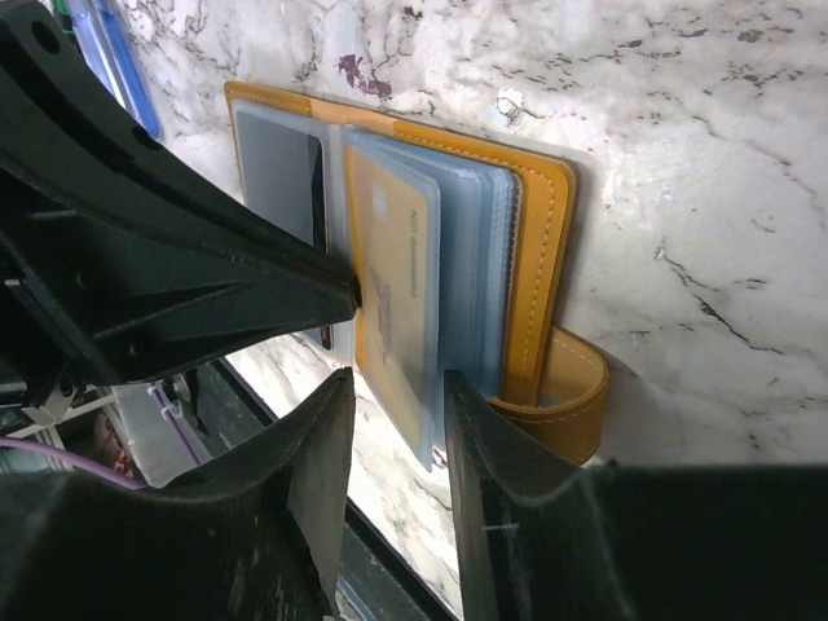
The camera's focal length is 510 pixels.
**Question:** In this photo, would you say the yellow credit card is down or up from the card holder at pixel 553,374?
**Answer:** up

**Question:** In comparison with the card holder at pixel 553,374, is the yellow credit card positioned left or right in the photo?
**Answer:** left

